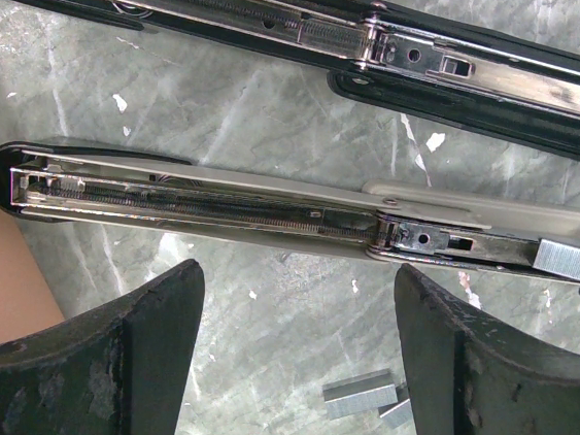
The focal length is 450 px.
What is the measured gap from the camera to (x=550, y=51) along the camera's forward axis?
0.559ft

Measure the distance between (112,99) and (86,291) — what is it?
0.084 meters

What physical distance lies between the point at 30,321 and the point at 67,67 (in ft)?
0.327

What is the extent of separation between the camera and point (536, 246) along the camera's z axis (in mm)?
172

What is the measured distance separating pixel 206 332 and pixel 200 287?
0.071 metres

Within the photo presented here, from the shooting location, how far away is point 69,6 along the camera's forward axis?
0.152m

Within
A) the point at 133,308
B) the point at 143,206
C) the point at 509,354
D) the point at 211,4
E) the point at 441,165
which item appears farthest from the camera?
the point at 441,165

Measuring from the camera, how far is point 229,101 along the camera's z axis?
0.178 metres

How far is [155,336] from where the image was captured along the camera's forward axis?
10.5 centimetres

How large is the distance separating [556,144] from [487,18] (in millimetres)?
60

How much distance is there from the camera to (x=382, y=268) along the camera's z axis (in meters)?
0.204

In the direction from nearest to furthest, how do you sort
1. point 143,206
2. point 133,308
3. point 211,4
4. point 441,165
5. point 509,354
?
1. point 509,354
2. point 133,308
3. point 211,4
4. point 143,206
5. point 441,165

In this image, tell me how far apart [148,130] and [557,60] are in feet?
0.537

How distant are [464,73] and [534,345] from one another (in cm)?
10.5

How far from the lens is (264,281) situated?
20.3 centimetres

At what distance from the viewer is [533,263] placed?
0.172 metres

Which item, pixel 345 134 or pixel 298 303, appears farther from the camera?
pixel 298 303

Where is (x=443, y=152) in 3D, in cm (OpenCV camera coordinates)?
(6.6, -2.8, 18.8)

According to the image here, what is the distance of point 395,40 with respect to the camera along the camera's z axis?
0.148m

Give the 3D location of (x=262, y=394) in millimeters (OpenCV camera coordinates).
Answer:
(-14, 88, 222)

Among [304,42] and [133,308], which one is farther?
[304,42]

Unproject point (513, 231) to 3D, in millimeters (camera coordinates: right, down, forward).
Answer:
(99, 6, 190)

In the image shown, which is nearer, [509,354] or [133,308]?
[509,354]
